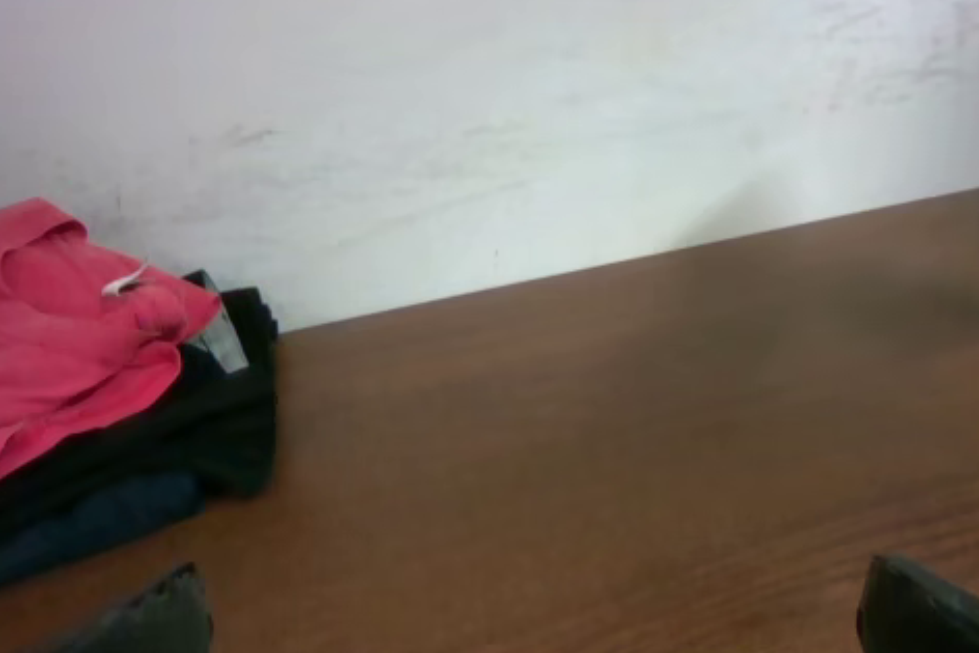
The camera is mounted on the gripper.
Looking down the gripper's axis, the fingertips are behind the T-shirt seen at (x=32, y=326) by 28 centimetres.
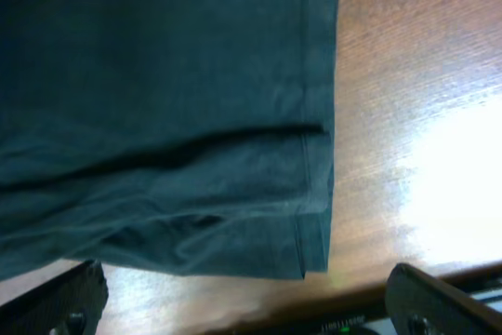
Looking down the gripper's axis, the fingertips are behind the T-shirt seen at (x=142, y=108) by 20 centimetres.
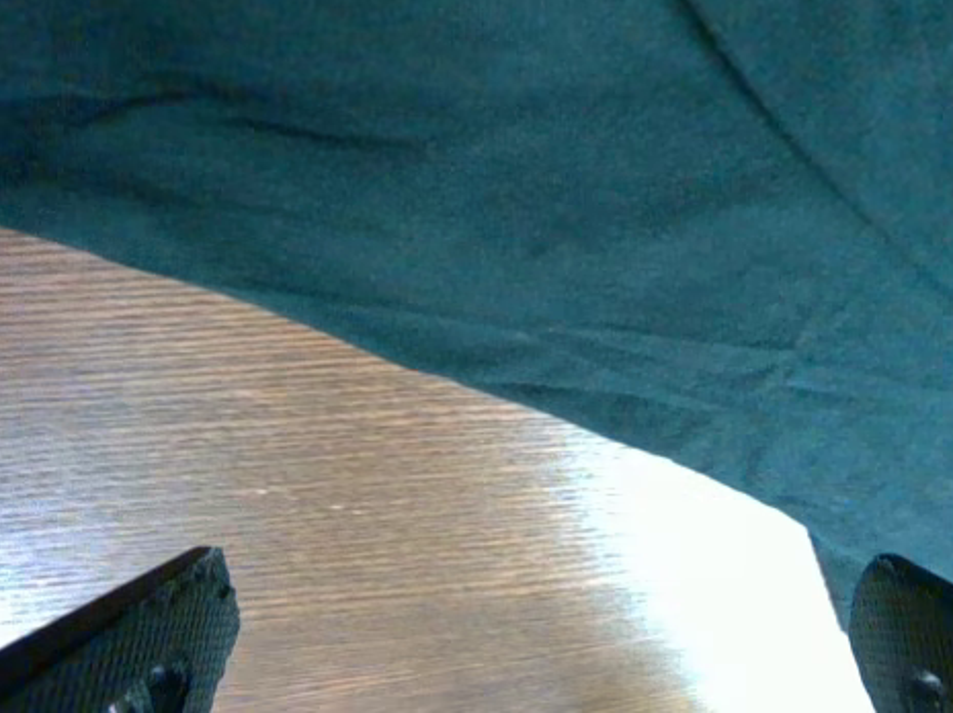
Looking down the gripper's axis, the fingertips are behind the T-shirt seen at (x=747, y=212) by 11 centimetres.
